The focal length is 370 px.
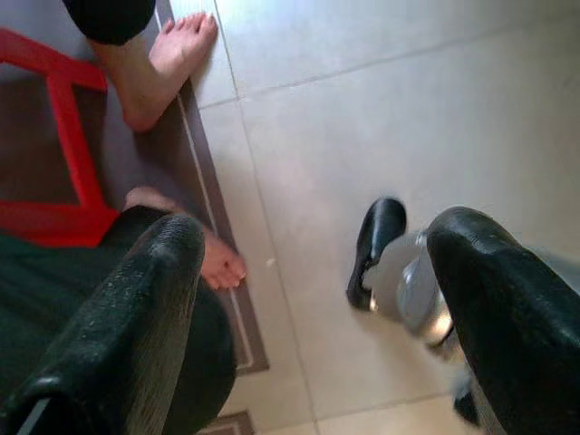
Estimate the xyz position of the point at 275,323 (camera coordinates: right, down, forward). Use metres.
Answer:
(-0.032, 0.191, 0.663)

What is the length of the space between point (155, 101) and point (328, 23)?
30.5 cm

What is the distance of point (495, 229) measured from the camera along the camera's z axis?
8.0 cm

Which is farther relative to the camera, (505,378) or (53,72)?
(53,72)

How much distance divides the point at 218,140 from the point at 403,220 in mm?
341

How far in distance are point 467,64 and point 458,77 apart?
24mm

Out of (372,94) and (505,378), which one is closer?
(505,378)

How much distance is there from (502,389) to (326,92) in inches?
23.08

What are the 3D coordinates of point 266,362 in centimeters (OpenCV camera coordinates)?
(-4.7, 26.5, 67.2)

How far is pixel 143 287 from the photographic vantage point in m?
0.065

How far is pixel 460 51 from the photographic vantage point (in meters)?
0.589

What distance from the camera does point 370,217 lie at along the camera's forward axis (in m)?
0.625

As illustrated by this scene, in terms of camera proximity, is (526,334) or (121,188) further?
(121,188)

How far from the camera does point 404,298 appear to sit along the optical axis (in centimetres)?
32.1

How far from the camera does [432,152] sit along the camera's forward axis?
60.4 centimetres

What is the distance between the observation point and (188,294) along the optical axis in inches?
3.36

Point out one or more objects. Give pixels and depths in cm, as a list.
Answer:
- red chair [64,137]: 55.9 cm

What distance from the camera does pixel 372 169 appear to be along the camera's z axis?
0.626m
